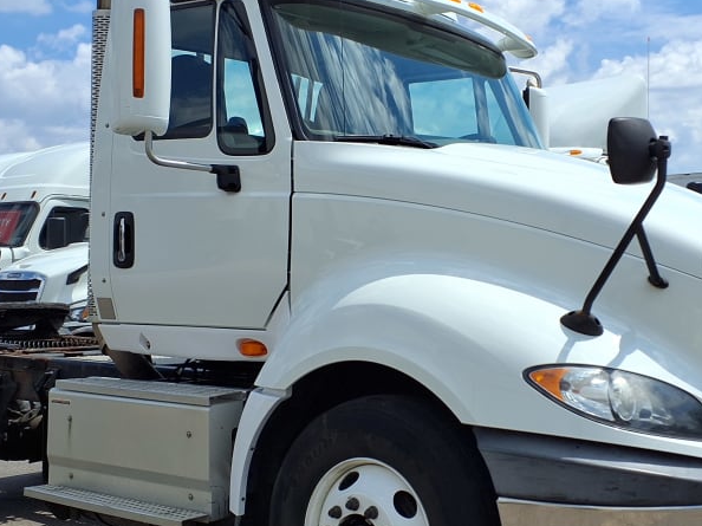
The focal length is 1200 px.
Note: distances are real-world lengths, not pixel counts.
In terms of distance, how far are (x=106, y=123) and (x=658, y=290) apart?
2879 millimetres

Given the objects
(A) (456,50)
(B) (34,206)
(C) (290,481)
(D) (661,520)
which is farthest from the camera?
(B) (34,206)

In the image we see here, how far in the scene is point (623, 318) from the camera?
406cm

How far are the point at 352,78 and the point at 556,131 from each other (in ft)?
35.3

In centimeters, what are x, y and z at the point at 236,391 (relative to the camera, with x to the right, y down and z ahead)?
(-46, 52, 493)

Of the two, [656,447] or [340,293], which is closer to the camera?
[656,447]

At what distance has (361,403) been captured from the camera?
4246mm

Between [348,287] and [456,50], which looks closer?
[348,287]

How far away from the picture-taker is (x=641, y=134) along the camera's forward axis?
390 centimetres

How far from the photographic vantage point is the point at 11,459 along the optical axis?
23.6ft

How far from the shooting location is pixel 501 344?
3.89 m

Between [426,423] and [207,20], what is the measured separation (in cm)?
215

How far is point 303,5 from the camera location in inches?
202

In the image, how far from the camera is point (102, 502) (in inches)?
204

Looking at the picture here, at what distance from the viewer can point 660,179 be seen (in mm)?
3810

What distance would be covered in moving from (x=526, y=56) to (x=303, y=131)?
168 centimetres

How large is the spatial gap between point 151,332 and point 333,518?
1.62 m

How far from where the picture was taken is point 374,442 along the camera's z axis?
415 centimetres

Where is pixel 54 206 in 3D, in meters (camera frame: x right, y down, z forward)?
(-3.81, -0.73, 15.80)

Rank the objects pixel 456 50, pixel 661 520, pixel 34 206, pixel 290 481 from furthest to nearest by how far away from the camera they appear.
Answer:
pixel 34 206 > pixel 456 50 > pixel 290 481 > pixel 661 520

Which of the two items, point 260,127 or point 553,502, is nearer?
point 553,502

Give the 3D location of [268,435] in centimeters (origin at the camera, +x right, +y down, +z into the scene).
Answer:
(-32, 67, 467)

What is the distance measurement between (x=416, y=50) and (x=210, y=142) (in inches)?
40.3
